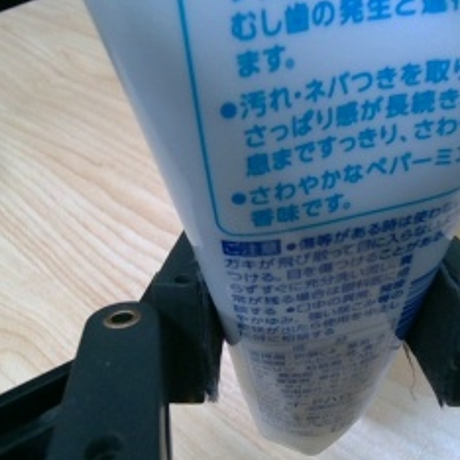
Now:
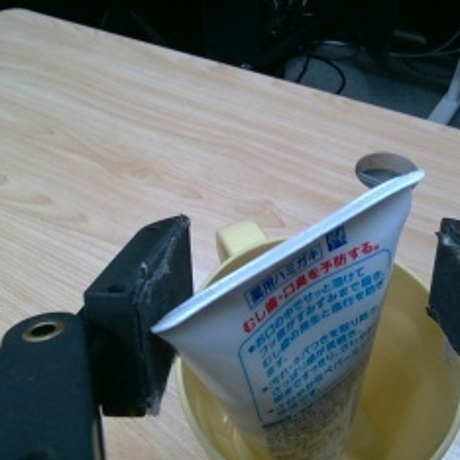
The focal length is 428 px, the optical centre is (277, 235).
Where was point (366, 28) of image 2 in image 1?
hidden
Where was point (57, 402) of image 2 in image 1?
on the gripper
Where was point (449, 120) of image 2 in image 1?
out of view
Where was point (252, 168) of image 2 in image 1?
hidden
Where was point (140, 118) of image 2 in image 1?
hidden
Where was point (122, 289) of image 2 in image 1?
on the gripper
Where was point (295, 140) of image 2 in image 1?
hidden
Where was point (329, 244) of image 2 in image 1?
moved
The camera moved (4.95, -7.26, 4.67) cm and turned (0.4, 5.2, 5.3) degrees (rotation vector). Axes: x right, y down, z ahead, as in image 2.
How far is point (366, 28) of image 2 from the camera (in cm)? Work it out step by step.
Same point in image 1: hidden, so can't triangulate
Depth by eye ~ 171.4 cm
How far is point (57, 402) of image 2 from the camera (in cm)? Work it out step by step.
Same point in image 1: it moves with the camera, so can't triangulate
Depth by eye ~ 5.3 cm
